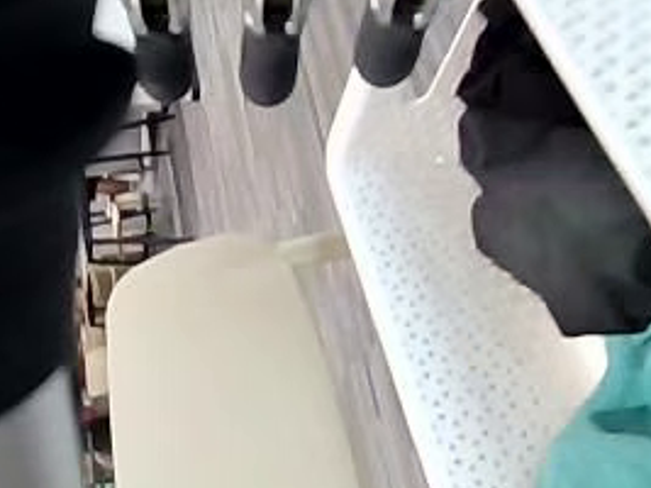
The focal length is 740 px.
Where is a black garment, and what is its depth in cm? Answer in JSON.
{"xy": [557, 218], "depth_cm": 40.0}
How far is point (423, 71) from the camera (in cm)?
48.6
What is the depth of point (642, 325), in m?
0.374
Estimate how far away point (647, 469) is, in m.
0.341
